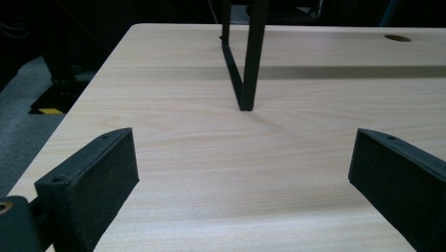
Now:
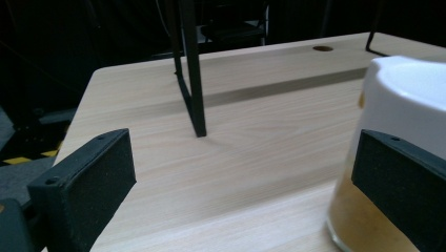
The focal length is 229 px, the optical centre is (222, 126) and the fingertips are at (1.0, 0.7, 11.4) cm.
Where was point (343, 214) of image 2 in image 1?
out of view
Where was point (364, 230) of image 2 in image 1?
out of view
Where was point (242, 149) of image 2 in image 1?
[297, 135]
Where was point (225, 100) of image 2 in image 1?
[277, 75]
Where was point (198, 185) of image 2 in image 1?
[237, 169]
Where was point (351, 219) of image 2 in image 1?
out of view
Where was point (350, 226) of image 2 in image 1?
out of view
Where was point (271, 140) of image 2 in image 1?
[336, 130]
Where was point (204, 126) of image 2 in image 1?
[252, 100]
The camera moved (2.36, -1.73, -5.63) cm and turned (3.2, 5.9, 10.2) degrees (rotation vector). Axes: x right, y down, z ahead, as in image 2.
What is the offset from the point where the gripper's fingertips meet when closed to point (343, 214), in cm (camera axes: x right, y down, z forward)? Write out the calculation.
Match in image 1: out of view, so can't triangulate
Estimated depth ≈ 14.7 cm
Right of the camera = (x - centre x) * depth / focal length = (343 - 222) * 14.7 / 229 = 7.8 cm
Down from the camera = (y - centre y) * depth / focal length = (214 - 126) * 14.7 / 229 = 5.6 cm
Offset = (right, down, depth) - fingertips = (7.8, 5.6, 14.7) - (1.0, 0.7, 11.4) = (6.8, 4.9, 3.3) cm
Is that point where the fingertips would close? no
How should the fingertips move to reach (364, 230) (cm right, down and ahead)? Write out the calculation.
Match in image 1: out of view, so can't triangulate
Estimated depth ≈ 13.5 cm
Right of the camera = (x - centre x) * depth / focal length = (364 - 222) * 13.5 / 229 = 8.4 cm
Down from the camera = (y - centre y) * depth / focal length = (230 - 126) * 13.5 / 229 = 6.1 cm
Offset = (right, down, depth) - fingertips = (8.4, 6.1, 13.5) - (1.0, 0.7, 11.4) = (7.4, 5.4, 2.1) cm
Is that point where the fingertips would close? no
